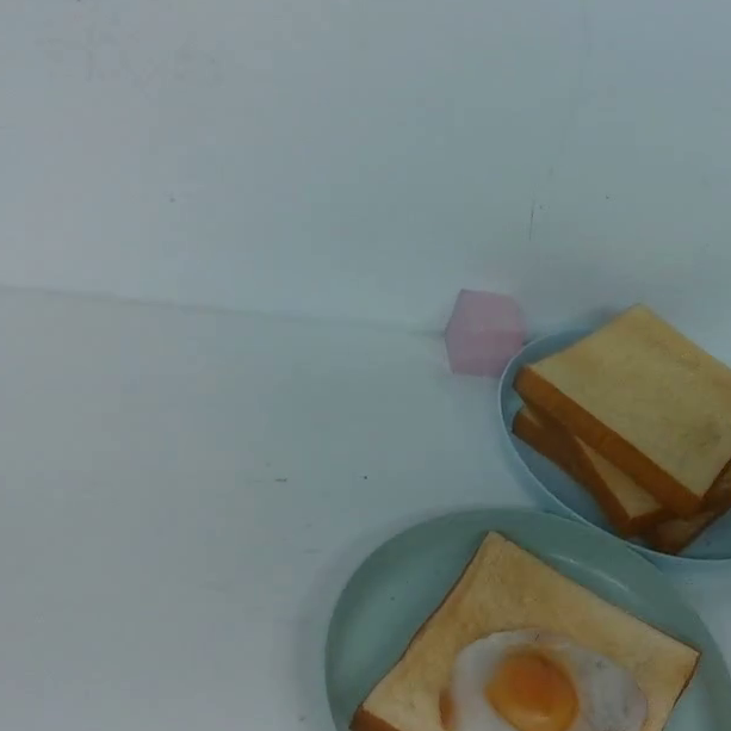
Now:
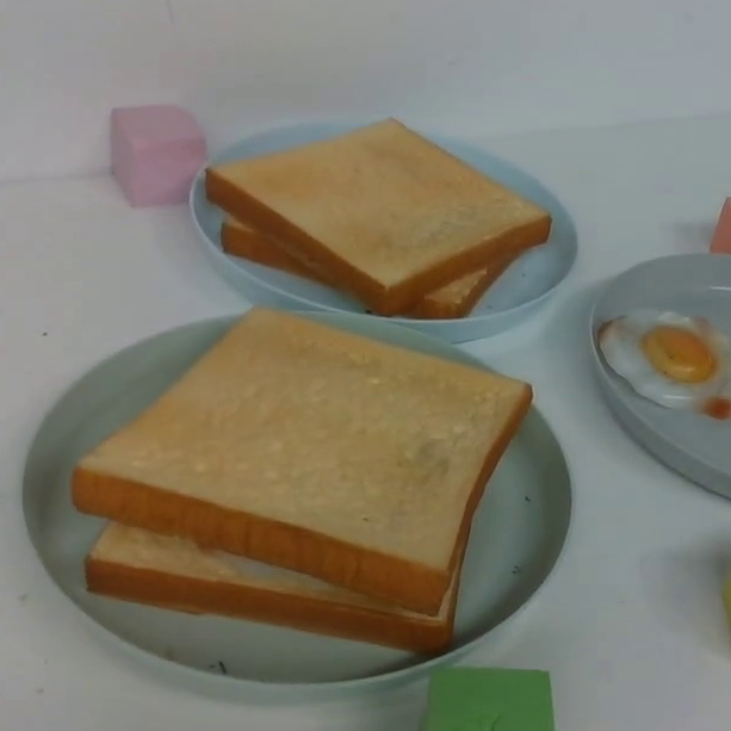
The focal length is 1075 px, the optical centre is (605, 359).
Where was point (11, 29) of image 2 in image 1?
[411, 222]
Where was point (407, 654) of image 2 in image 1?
out of view
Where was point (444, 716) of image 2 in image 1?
out of view
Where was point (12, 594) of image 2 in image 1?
[297, 710]
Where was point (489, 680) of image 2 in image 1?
out of view
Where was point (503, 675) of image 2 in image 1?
out of view
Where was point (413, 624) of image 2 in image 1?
out of view
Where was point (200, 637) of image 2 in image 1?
out of view
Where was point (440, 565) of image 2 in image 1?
out of view
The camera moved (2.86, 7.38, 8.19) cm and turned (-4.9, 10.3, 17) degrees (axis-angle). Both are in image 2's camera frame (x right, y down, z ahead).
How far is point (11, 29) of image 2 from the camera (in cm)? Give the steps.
Same point in image 1: (411, 222)
Lens distortion: small
Corrected for the turn = (411, 222) rotated by (4.9, -10.3, -17) degrees = (153, 216)
Disparity in y = 216 − 29 = 187 px
Pixels from centre = 216 − 359 = -143 px
Depth = (focal length × move down − pixels from centre × move ahead) / disparity = (1075 × 7.38 − (-143) × 8.19) / 187 = (7933.5 − (-1171.17)) / 187 = 9104.67 / 187 = 48.7 cm
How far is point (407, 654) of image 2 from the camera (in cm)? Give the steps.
Same point in image 1: out of view, so can't triangulate
Estimated depth ≈ 35.7 cm
